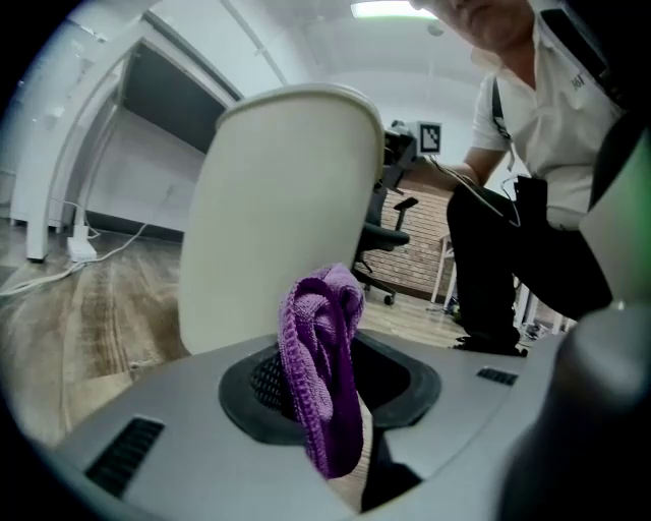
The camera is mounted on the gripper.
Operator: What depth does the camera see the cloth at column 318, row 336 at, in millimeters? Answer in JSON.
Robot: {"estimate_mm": 84}
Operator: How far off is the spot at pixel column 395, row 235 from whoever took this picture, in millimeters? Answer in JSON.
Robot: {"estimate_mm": 815}
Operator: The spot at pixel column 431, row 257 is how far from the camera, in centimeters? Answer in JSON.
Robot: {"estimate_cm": 159.5}
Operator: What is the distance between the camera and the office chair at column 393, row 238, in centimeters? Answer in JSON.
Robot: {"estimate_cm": 81.7}
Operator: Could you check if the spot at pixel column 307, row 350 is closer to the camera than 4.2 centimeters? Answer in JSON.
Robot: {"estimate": false}
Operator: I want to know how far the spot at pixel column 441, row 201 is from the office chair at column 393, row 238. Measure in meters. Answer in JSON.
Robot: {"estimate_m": 1.403}
